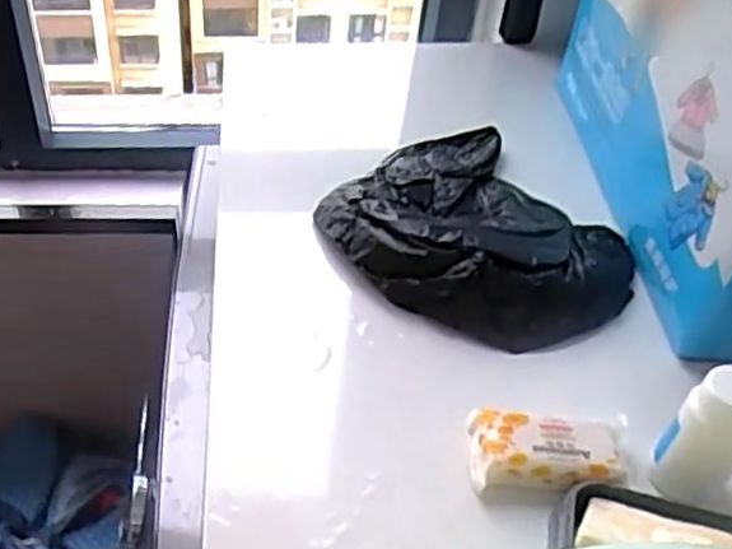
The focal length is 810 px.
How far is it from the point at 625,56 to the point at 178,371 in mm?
452

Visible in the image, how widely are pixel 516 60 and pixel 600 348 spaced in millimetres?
442

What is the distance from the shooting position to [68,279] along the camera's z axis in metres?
1.098

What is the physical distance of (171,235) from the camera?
3.480 feet

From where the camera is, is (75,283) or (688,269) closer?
(688,269)

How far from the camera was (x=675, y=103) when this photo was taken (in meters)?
0.648

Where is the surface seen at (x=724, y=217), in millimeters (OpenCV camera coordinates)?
(225, -35, 587)

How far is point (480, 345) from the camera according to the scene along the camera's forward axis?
622mm

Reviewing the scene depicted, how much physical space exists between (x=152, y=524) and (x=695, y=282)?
0.427 m

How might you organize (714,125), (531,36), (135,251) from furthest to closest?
1. (135,251)
2. (531,36)
3. (714,125)

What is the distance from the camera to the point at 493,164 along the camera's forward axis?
0.775m

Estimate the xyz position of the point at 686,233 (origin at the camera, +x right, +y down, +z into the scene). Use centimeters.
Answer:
(21.6, -2.6, 62.7)

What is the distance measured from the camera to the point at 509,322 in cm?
62.8

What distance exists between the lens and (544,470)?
53.0 centimetres

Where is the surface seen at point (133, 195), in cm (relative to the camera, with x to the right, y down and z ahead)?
(-32.2, -10.8, 108.1)

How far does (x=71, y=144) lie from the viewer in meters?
1.080

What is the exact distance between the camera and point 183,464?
616mm

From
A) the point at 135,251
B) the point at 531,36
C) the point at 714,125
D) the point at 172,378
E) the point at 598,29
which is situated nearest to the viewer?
the point at 714,125

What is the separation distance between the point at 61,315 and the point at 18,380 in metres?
0.179

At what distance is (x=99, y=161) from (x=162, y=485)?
1.998 ft

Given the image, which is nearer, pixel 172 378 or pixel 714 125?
pixel 714 125

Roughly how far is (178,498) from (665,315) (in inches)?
15.30
